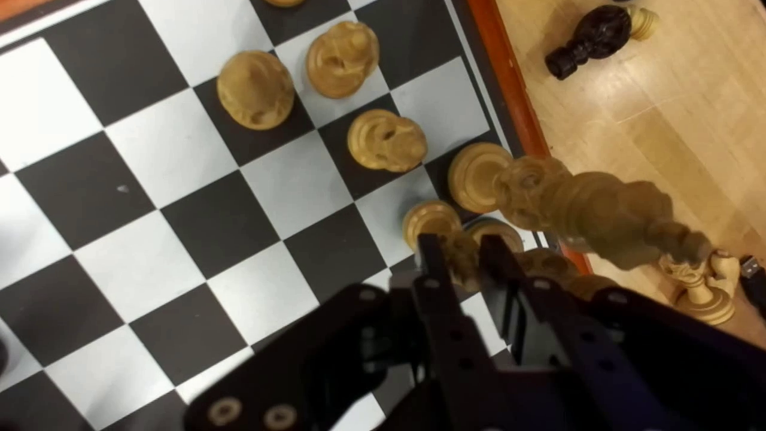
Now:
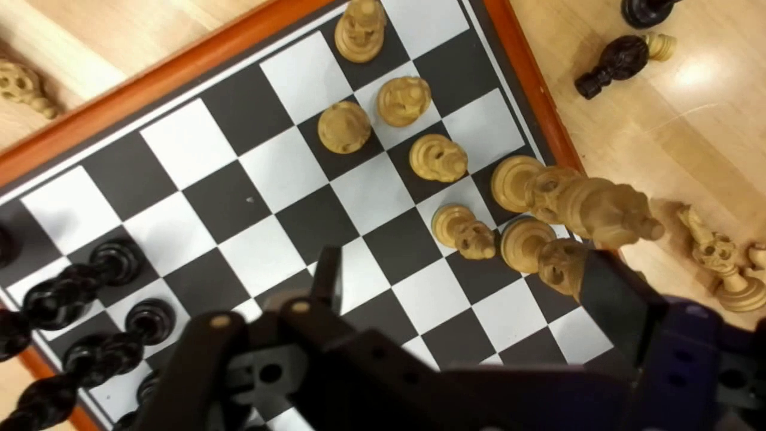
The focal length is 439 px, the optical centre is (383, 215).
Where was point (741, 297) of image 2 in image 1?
[706, 310]
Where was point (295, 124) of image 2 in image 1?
[191, 86]
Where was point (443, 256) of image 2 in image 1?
[387, 267]
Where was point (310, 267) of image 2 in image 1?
[211, 281]
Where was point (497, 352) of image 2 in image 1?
hidden
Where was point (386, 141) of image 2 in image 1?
[317, 117]
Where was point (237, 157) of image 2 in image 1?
[102, 127]
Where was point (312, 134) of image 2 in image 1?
[213, 101]
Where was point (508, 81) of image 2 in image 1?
[473, 48]
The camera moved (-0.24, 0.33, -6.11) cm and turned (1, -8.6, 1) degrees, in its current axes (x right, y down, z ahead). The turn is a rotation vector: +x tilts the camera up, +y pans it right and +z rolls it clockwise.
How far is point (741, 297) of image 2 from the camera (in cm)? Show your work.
In image 1: (706, 310)
Lens distortion: small
Corrected for the turn = (706, 310) rotated by (-1, 8.6, -1) degrees = (825, 325)
Shift in x = 825 - 741 = 84 px
Pixels from centre = 825 - 383 = 442 px
Depth = (focal length × move right - pixels from centre × move ahead) / shift = (439 × (-0.24) - 442 × (-6.11)) / 84 = (-105.36 - (-2700.62)) / 84 = 2595.26 / 84 = 30.9 cm
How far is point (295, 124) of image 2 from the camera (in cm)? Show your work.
In image 1: (191, 86)
Lens distortion: small
Corrected for the turn = (191, 86) rotated by (-1, 8.6, -1) degrees = (264, 103)
Shift in x = 264 - 295 = -31 px
Pixels from centre = 264 - 383 = -119 px
Depth = (focal length × move right - pixels from centre × move ahead) / shift = (439 × (-0.24) - (-119) × (-6.11)) / (-31) = (-105.36 - 727.09) / (-31) = -832.45 / (-31) = 26.9 cm
